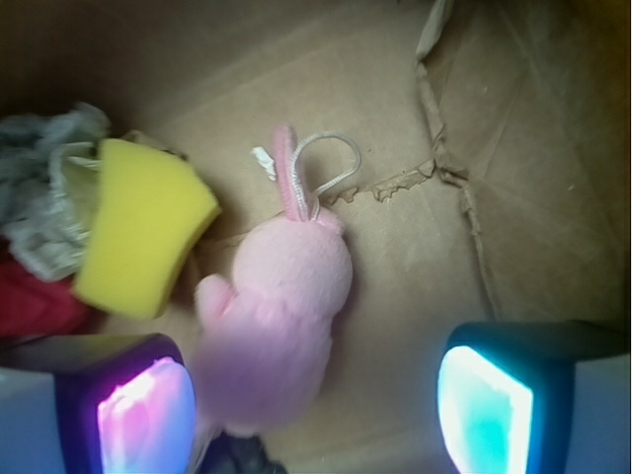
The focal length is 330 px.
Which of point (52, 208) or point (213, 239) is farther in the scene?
point (213, 239)

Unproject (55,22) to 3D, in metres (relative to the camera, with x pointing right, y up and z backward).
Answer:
(-0.085, 0.076, -0.101)

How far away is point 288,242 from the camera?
0.095m

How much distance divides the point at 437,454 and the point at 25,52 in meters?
0.209

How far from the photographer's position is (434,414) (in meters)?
0.117

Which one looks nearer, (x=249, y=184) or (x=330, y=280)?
(x=330, y=280)

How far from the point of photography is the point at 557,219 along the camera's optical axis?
0.111 metres

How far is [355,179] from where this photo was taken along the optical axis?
0.127 meters

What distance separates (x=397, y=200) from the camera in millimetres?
123

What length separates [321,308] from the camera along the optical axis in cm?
9.3

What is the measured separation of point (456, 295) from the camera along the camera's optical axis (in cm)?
11.8

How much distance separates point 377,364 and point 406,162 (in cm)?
7.7

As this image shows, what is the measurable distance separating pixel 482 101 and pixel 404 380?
10.7cm

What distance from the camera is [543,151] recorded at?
0.370ft

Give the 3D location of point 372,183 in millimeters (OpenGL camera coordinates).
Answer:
(28, 23, -125)

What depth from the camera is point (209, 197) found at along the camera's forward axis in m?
0.111

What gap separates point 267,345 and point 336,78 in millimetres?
106

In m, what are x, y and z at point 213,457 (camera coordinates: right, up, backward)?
(-0.035, -0.087, -0.126)

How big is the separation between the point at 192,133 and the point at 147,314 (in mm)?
80

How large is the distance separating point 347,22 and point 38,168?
13.0 cm

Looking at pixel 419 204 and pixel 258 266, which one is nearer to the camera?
pixel 258 266
